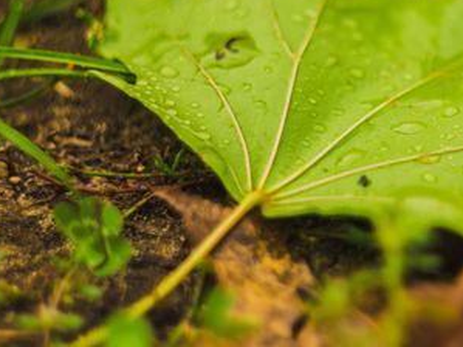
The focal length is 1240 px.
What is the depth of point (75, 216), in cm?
21.4
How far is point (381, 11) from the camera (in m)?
0.24
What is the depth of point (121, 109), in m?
0.28
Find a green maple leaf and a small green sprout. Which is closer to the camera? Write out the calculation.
Green maple leaf: pixel (384, 73), depth ≈ 23.9 cm
Small green sprout: pixel (95, 234), depth ≈ 21.4 cm
Compare the depths: 21.4 < 23.9
Closer: small green sprout
